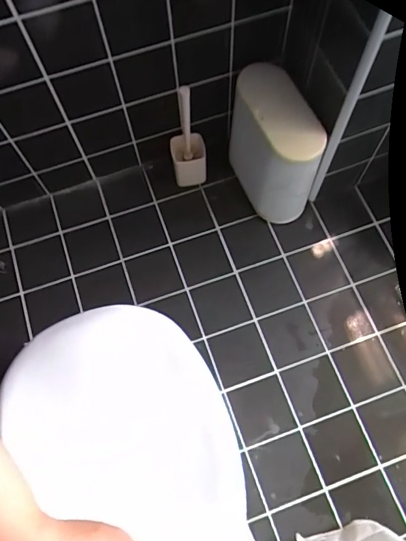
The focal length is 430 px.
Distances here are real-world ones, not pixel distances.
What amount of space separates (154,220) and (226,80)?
44.2 cm

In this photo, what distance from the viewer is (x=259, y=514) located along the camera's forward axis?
1.036 m

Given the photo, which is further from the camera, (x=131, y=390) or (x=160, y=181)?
(x=160, y=181)

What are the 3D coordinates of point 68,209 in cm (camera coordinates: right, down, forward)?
(-42.6, -19.3, 135.6)

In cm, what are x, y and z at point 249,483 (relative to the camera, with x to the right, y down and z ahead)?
(11.5, 52.7, 105.8)

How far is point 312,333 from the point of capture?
1.157 meters

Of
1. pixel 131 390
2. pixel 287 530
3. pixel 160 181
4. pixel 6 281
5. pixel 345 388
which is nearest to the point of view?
pixel 131 390

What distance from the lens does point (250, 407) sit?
1121 mm

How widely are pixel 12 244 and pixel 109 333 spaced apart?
2.368 ft

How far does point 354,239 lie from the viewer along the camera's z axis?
1.257 meters

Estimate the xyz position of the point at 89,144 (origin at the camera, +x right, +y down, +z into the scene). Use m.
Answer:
(-0.323, -0.360, 1.217)

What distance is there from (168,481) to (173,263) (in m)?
0.686

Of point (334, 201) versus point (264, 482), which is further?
point (334, 201)

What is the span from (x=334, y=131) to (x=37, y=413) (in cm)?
86.9

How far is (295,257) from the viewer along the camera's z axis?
4.102ft

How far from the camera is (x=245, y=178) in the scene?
4.016ft

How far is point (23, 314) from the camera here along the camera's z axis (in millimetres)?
1262

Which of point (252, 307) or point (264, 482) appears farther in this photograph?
point (252, 307)

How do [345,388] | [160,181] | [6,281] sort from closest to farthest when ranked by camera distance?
[345,388]
[6,281]
[160,181]

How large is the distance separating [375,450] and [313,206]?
0.677 m

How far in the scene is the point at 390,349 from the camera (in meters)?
1.151

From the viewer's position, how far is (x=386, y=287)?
117.9 centimetres

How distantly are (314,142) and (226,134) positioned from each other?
441mm
